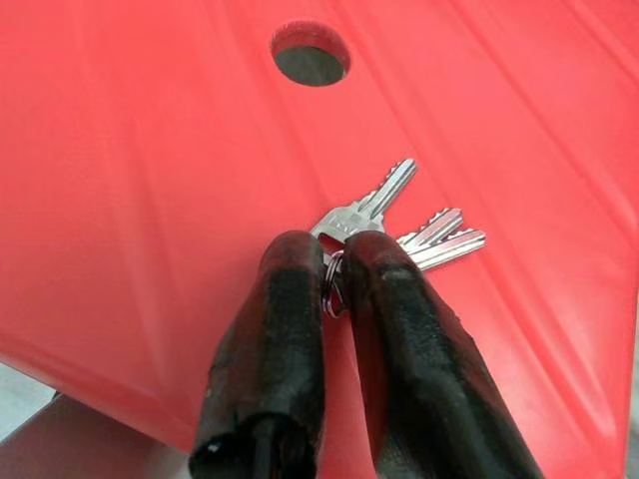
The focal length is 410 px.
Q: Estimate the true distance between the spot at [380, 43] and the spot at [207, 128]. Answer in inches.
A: My estimate is 2.9 in.
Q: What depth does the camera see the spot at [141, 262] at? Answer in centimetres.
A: I'd say 10.4 cm.
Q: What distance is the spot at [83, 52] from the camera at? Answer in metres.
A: 0.127 m, roughly.
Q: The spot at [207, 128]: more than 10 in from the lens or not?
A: No.
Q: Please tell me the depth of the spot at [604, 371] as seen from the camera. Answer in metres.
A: I'd say 0.113 m.
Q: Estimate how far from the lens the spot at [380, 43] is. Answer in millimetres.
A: Approximately 151 mm.
